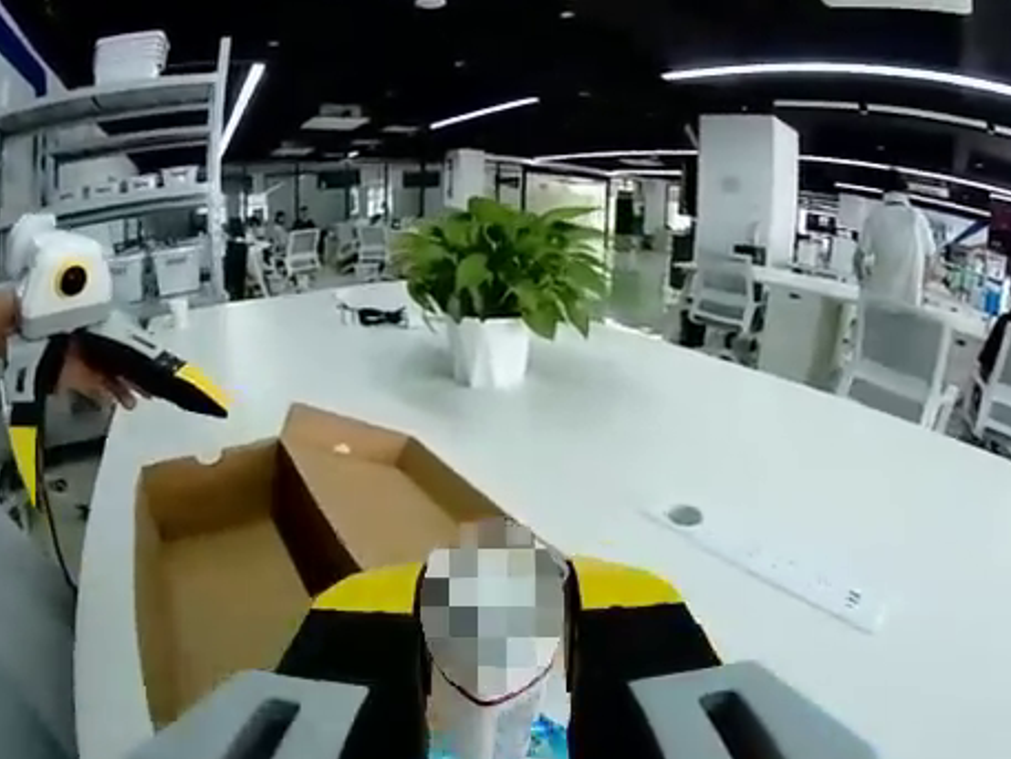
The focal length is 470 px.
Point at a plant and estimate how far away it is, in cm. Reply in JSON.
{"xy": [487, 262], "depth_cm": 72.1}
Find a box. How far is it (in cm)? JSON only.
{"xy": [246, 534], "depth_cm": 40.1}
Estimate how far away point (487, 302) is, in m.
0.739
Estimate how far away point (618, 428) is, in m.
0.667
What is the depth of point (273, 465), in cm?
42.3
